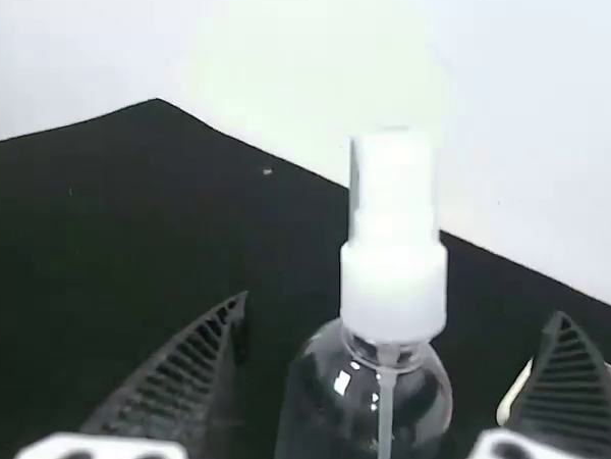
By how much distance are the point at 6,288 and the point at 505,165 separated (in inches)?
12.40

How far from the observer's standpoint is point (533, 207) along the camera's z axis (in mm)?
322

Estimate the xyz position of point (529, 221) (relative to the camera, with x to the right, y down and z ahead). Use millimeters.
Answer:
(157, -5, 326)

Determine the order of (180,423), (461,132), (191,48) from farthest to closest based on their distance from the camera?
(191,48), (461,132), (180,423)

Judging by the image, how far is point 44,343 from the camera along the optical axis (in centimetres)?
21.6

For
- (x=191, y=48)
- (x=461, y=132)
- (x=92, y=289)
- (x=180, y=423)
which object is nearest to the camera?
(x=180, y=423)

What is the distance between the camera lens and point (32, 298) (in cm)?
23.8

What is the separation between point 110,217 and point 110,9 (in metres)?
0.323

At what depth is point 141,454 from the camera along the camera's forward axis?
73 mm

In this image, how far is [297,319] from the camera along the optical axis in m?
0.243

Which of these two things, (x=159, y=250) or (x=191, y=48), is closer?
(x=159, y=250)

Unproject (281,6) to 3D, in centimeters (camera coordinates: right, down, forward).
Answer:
(-2.0, -18.2, 37.8)

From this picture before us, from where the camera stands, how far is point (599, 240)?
302 mm

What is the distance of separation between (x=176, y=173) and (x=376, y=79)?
0.552 feet

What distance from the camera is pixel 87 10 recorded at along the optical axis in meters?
0.531

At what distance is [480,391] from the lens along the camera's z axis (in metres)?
0.221

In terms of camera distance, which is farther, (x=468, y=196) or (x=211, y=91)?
(x=211, y=91)

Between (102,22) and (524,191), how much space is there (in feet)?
1.570

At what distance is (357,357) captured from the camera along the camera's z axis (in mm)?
99

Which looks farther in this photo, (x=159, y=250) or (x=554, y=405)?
(x=159, y=250)

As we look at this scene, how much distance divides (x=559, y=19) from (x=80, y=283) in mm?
312

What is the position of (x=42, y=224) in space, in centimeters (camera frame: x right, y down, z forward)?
(-16.2, -0.3, 28.6)

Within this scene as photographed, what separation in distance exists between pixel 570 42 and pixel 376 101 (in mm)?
135
